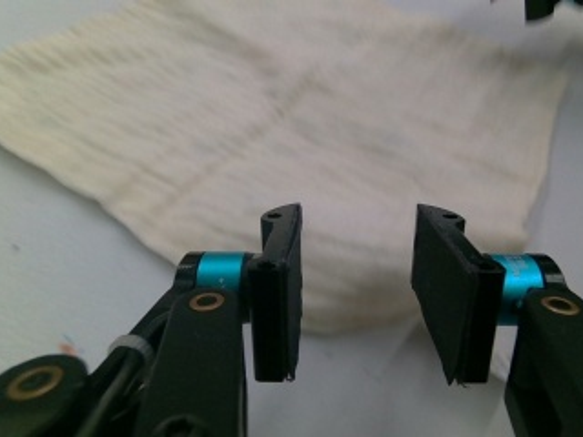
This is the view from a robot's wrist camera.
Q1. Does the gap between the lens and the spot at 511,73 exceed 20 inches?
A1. no

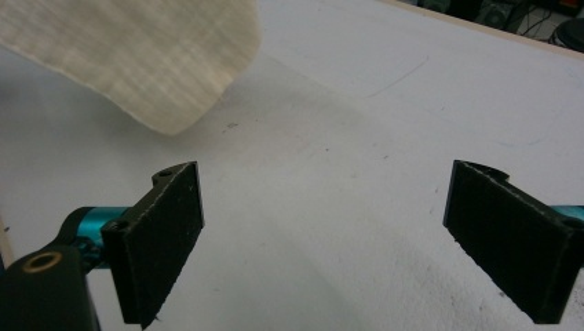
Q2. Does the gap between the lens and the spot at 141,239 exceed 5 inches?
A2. no

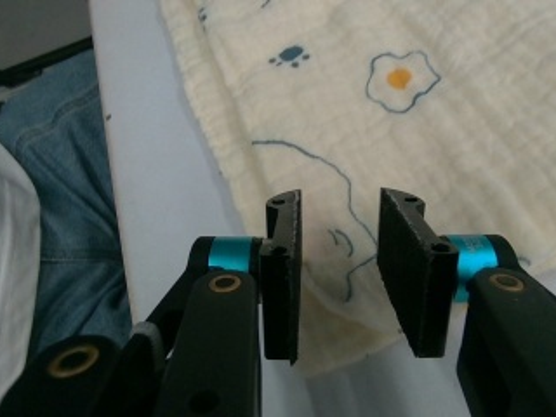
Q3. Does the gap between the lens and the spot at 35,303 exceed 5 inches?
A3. yes

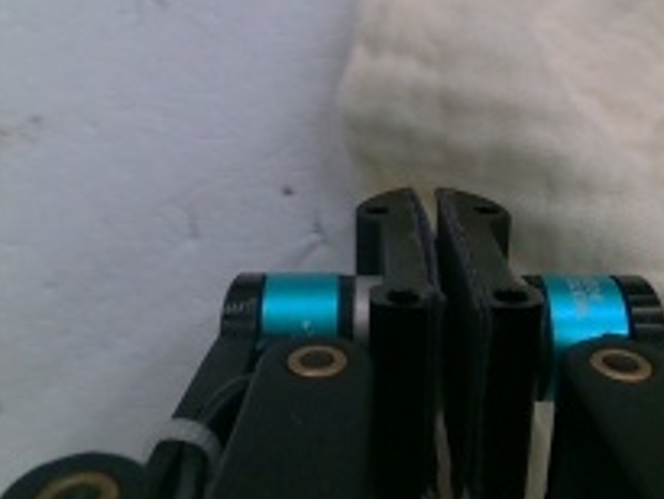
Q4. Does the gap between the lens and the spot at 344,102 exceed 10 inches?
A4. no

